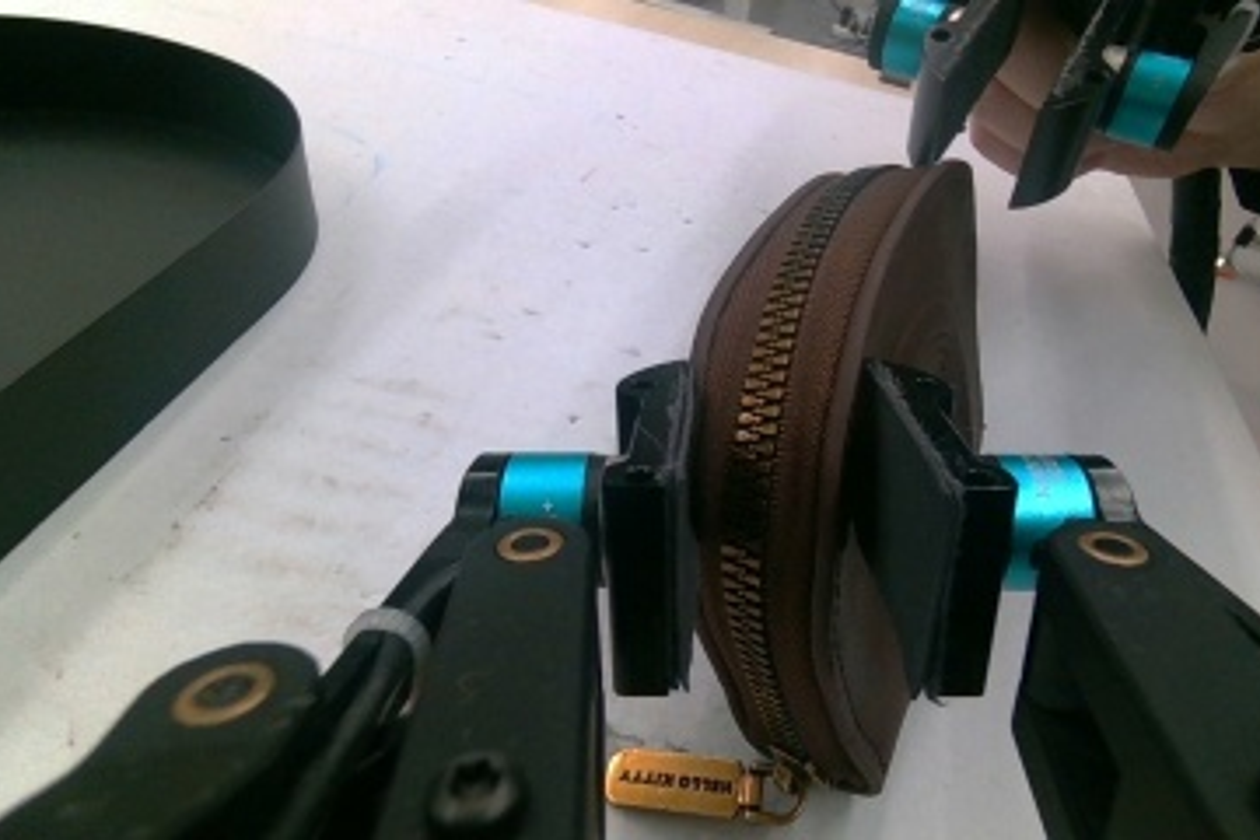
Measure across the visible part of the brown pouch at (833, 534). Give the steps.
Physical span: about 9.0 cm
Endpoints: (827, 781), (844, 176)
Span in the image = sqrt((844 - 827)^2 + (781 - 176)^2) = 605 px
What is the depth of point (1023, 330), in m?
0.260
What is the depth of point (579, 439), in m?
0.189
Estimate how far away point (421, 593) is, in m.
0.075
